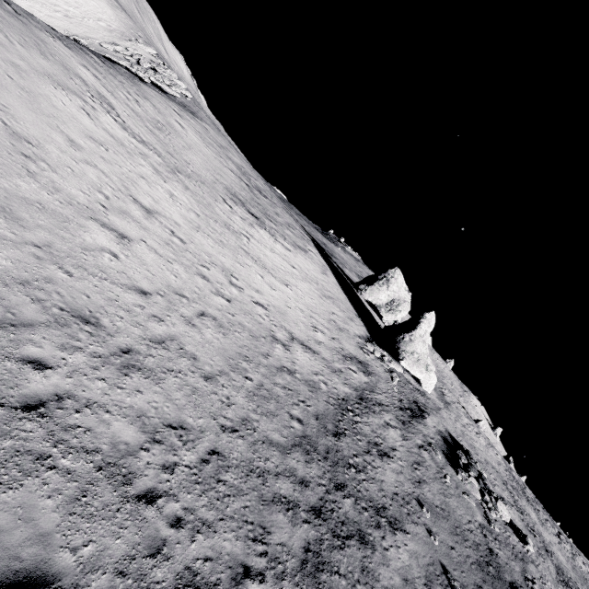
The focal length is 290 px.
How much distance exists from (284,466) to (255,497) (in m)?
1.97

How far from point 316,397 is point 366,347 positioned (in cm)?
1180

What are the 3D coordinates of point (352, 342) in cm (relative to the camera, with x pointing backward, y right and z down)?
(-2433, 475, 399)

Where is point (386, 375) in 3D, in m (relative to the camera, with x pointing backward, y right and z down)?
(-24.53, 7.70, 6.78)

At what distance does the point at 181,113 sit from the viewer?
28484 mm

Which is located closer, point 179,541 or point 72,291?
point 179,541

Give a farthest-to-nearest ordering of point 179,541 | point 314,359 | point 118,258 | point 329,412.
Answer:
point 314,359 > point 329,412 > point 118,258 > point 179,541

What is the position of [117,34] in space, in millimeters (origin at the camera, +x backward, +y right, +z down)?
(-47438, -28537, -41878)

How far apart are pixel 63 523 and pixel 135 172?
15.4 m

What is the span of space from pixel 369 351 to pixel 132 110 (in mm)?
25113

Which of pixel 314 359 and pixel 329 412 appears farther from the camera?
pixel 314 359

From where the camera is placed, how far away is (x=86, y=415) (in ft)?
23.4

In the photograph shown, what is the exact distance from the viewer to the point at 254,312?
1669 centimetres

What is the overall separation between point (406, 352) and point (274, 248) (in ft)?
50.5

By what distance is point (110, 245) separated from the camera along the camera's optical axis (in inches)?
448

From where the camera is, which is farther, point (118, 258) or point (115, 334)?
point (118, 258)

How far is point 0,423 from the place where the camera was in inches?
229

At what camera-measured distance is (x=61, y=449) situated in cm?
630

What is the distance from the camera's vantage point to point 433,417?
24891 mm

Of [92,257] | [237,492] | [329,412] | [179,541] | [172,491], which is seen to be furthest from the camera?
[329,412]

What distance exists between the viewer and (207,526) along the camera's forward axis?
748cm

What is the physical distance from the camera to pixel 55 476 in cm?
593

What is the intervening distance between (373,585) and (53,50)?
28300 mm
